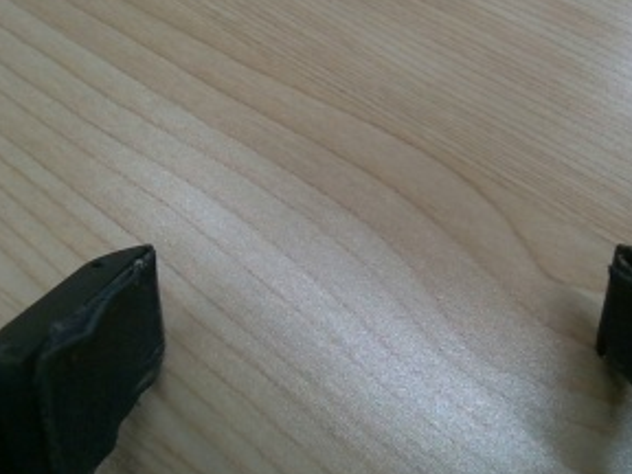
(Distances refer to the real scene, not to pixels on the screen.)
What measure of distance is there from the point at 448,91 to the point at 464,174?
0.028 metres

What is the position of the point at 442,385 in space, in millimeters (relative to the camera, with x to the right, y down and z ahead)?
(25, 30, 94)

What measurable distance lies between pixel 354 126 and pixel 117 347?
81 millimetres

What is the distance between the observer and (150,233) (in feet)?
0.373

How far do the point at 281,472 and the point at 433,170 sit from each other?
76mm

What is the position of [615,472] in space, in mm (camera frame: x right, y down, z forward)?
(56, 44, 85)

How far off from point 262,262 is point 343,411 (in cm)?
3.7

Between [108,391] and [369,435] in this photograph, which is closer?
[108,391]

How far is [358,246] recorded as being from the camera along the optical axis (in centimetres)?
10.9

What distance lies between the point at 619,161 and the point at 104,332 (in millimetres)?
121

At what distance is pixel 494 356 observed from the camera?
0.315 ft

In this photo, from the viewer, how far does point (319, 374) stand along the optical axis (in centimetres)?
9.7

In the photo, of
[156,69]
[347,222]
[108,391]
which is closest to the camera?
[108,391]

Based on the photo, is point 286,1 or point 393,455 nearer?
point 393,455

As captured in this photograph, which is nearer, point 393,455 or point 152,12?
point 393,455

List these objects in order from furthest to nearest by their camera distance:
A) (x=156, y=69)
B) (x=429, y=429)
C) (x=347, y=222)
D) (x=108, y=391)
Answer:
(x=156, y=69), (x=347, y=222), (x=429, y=429), (x=108, y=391)

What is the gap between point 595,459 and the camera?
3.40 inches

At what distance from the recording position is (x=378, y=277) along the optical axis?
0.105 meters

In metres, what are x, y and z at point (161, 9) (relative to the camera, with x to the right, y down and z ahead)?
(-0.048, -0.071, 0.150)

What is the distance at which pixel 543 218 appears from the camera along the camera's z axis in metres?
0.110

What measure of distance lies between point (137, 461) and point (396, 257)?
66 mm

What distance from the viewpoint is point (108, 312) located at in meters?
0.070

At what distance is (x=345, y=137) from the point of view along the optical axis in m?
0.124
